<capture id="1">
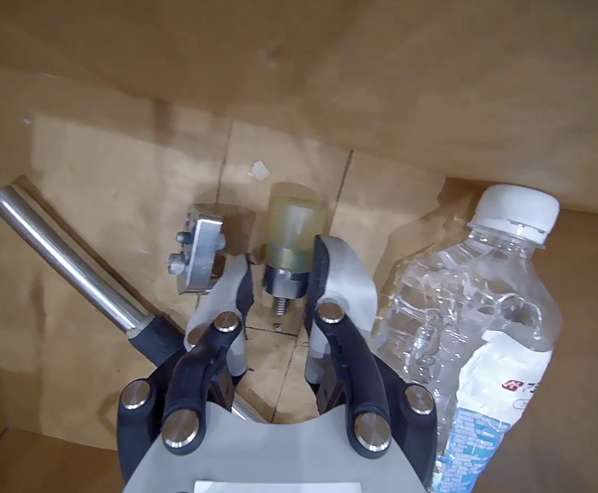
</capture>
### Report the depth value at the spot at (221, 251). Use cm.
Around 13.6 cm.

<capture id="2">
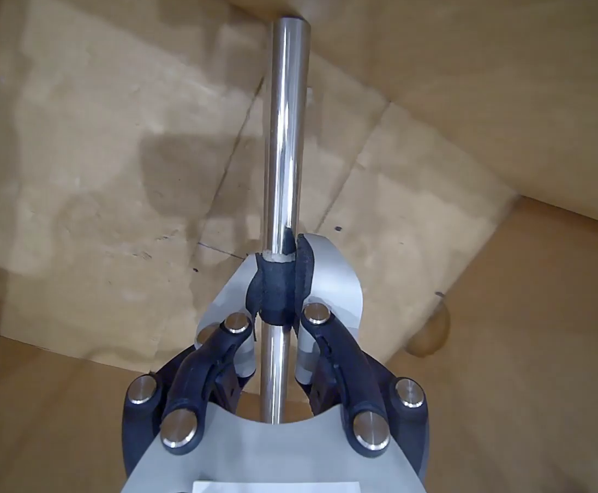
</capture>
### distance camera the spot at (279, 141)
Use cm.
Around 12.1 cm.

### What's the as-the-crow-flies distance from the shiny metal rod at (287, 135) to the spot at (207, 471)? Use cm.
Around 12.2 cm.

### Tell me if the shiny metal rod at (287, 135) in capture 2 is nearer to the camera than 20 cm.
Yes.

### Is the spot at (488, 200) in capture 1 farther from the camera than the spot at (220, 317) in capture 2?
Yes.

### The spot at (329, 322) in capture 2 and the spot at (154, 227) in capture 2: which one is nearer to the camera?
The spot at (329, 322) in capture 2.

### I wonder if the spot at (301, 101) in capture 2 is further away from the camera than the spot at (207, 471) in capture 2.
Yes.

